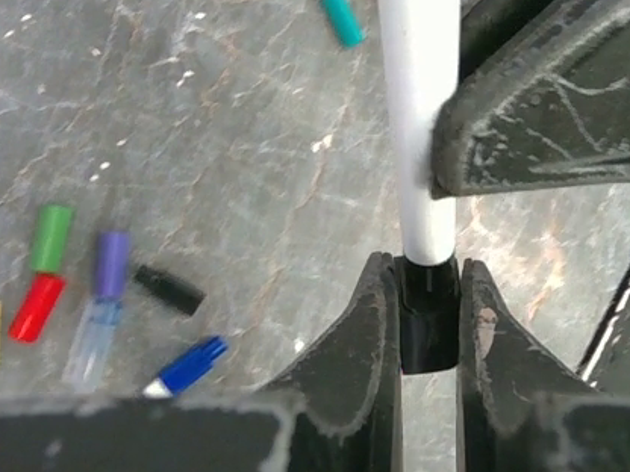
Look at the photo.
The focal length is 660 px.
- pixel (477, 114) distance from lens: 3.1 inches.
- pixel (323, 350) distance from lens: 3.7 inches.
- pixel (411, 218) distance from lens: 4.0 inches.
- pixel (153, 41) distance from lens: 13.5 inches.
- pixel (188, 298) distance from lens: 13.4 inches.
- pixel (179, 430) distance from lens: 1.4 inches.
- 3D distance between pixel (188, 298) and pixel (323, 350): 9.9 inches.
